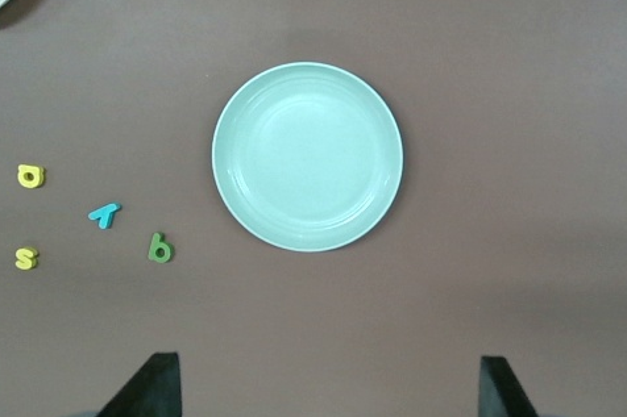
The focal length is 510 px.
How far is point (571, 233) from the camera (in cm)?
55.7
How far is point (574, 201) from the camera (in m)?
0.552
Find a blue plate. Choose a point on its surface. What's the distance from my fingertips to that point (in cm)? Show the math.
Where the fingertips would meet: pixel (334, 367), depth ≈ 16.4 cm
Blue plate: pixel (307, 146), depth ≈ 54.7 cm
Ahead = object depth - fingertip depth = 54.7 - 16.4 = 38.3 cm
Right of the fingertips ≈ -5.4 cm
Down from the fingertips ≈ -9.8 cm
Distance = sqrt(ahead^2 + right^2 + down^2) = sqrt(38.3^2 + (-5.4)^2 + (-9.8)^2) = 39.9 cm
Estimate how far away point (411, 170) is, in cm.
55.3
